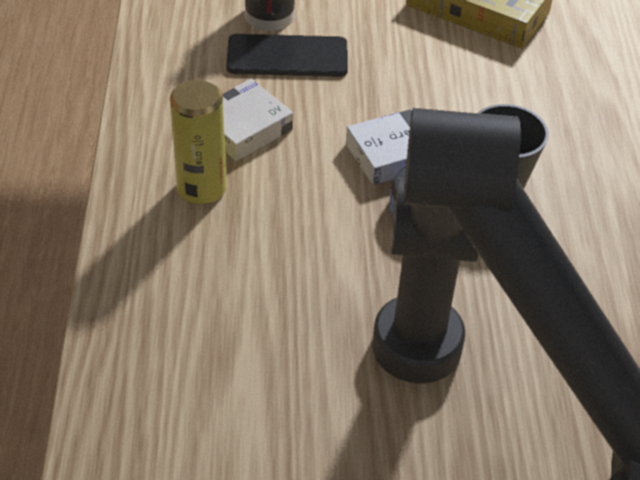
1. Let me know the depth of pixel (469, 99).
Roughly 1.38 m.
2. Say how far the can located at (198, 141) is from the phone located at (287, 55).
Roughly 0.27 m.
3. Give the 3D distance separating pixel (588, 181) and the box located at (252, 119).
Roughly 0.38 m.
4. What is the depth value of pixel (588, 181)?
Roughly 1.29 m.
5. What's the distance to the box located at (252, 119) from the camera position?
Roughly 1.30 m.
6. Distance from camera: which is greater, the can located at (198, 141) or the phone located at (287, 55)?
The phone.
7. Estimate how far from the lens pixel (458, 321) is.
Roughly 1.11 m.
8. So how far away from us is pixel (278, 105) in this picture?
Roughly 1.32 m.
